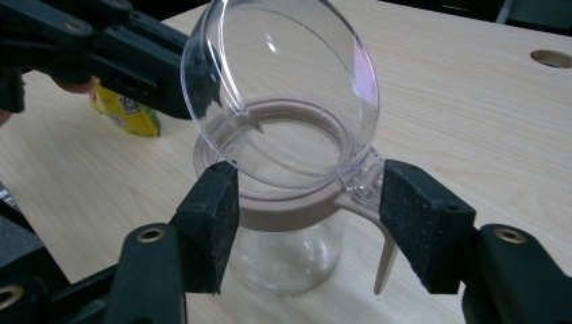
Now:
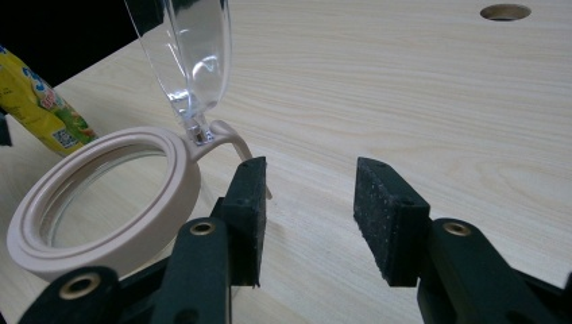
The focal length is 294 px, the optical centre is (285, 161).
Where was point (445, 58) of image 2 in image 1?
[500, 93]
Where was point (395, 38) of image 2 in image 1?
[450, 64]
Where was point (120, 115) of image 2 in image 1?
hidden
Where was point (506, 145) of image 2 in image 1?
[566, 185]
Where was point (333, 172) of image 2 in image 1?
hidden
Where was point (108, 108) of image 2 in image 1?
hidden
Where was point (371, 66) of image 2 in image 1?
[429, 87]
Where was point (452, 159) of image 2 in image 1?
[515, 190]
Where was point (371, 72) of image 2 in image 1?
[429, 93]
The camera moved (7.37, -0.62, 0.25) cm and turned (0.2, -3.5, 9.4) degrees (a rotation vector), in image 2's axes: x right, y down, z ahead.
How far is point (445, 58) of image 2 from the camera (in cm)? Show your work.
Match in image 1: (500, 93)
Lens distortion: small
Without the rotation = (500, 93) rotated by (-0.2, 3.5, -9.4) degrees = (514, 54)
Parallax in x = 514 − 445 = 69 px
Pixels from centre = 514 − 285 = 229 px
Depth = (focal length × move right − pixels from centre × move ahead) / parallax = (294 × 7.37 − 229 × 0.25) / 69 = (2166.78 − 57.25) / 69 = 2109.53 / 69 = 30.6 cm
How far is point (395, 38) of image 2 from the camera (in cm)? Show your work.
Match in image 1: (450, 64)
Lens distortion: small
Without the rotation = (450, 64) rotated by (-0.2, 3.5, -9.4) degrees = (455, 34)
Parallax in x = 455 − 395 = 60 px
Pixels from centre = 455 − 285 = 170 px
Depth = (focal length × move right − pixels from centre × move ahead) / parallax = (294 × 7.37 − 170 × 0.25) / 60 = (2166.78 − 42.5) / 60 = 2124.28 / 60 = 35.4 cm
